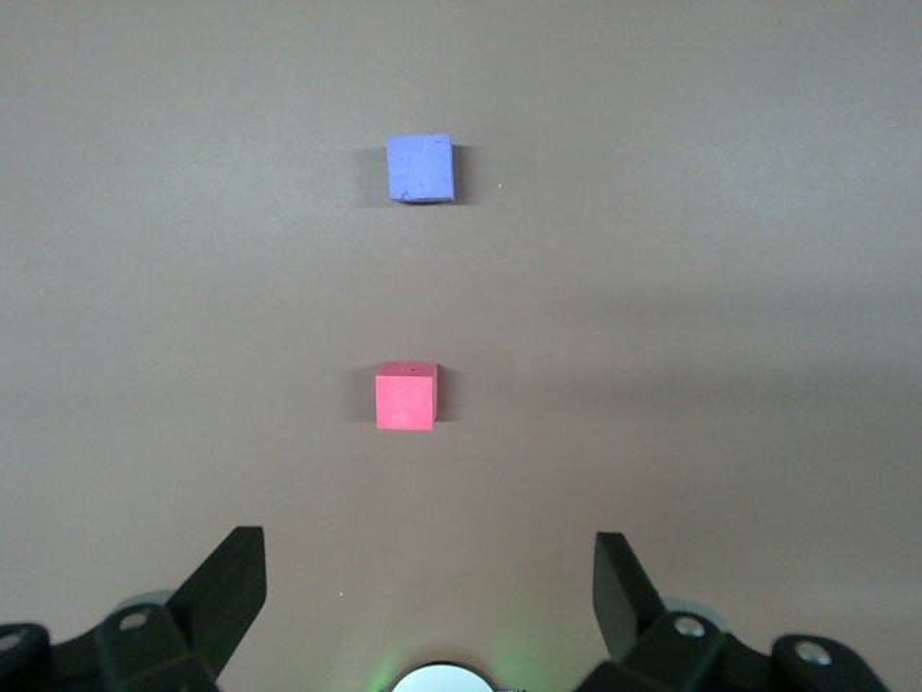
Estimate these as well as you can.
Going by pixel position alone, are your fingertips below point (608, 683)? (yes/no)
no
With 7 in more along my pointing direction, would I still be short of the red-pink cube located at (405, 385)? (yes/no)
yes
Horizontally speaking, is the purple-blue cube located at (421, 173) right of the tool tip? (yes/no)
no
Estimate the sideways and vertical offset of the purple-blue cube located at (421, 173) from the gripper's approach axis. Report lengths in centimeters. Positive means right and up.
(-3.3, 20.1)
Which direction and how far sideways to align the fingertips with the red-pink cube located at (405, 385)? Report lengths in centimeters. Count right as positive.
-5.3
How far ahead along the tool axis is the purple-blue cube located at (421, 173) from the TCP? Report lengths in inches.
15.5
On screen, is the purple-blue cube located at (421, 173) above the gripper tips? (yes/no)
yes
